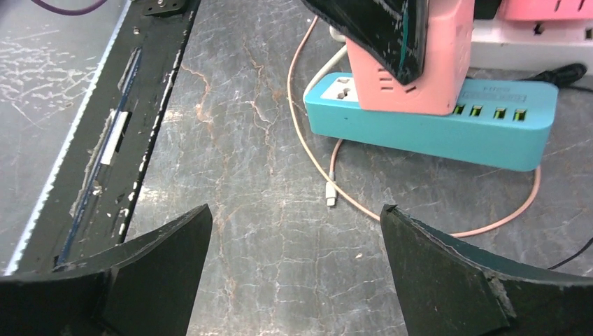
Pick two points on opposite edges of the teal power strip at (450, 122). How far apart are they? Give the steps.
Actual size: about 14.7 cm
Edge pixels: (308, 115), (550, 127)
Apparent size = sqrt((550 - 308)^2 + (127 - 115)^2) = 242 px
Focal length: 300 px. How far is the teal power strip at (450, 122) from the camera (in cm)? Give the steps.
Distance from the camera = focal length * actual size / apparent size = 300 * 14.7 / 242 = 18.2 cm
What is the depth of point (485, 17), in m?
0.250
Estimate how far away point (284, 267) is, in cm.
24.7
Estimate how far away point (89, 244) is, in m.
0.304
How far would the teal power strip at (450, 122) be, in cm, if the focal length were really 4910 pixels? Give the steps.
Distance from the camera = focal length * actual size / apparent size = 4910 * 14.7 / 242 = 298.3 cm
